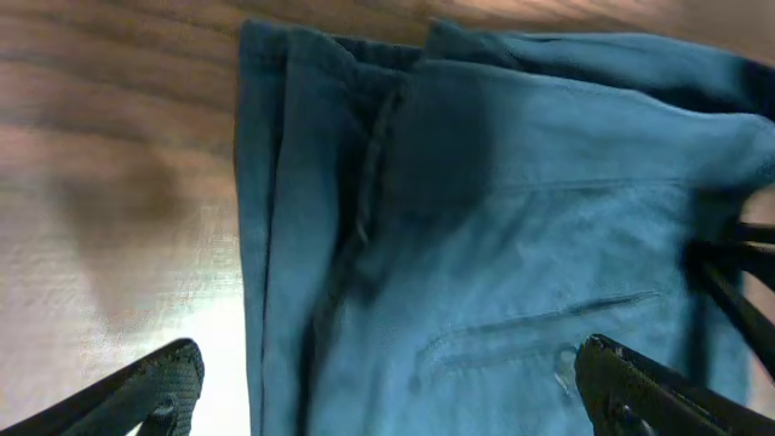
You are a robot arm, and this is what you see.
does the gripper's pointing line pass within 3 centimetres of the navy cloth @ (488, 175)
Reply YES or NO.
NO
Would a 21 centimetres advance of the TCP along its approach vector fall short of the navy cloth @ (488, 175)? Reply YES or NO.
NO
